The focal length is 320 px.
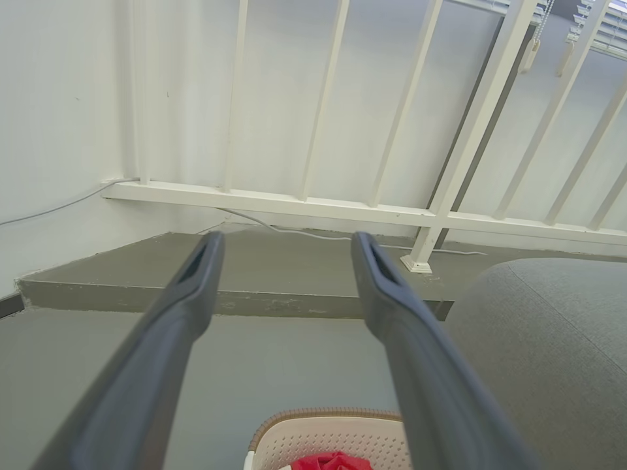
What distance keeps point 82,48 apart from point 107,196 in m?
0.302

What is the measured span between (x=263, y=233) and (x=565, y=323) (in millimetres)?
733

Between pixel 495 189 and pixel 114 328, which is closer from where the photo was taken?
pixel 114 328

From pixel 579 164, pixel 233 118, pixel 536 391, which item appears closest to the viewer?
pixel 536 391

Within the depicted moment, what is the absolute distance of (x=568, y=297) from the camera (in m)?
0.515

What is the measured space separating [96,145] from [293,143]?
1.791 ft

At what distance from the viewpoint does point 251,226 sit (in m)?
1.013

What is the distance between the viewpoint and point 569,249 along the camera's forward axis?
122.6cm

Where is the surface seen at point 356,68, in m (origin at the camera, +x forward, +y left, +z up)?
(0.904, -0.120, 0.471)

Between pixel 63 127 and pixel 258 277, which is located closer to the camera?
pixel 63 127

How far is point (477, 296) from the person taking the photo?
618 millimetres

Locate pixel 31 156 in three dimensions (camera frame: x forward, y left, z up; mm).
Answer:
(517, 518, 144)

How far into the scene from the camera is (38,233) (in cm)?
58.5

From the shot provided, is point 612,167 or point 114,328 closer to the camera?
point 114,328

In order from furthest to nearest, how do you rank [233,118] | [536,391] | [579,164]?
1. [579,164]
2. [233,118]
3. [536,391]

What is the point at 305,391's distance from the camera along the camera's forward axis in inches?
25.03

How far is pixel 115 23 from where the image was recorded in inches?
21.35

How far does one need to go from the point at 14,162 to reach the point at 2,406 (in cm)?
41.8

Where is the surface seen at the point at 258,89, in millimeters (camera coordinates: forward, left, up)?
(874, 153, 410)

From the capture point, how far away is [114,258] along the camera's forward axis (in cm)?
72.8

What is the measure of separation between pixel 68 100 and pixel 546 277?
894mm

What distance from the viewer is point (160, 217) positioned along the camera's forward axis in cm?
83.8

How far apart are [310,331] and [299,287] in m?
0.108
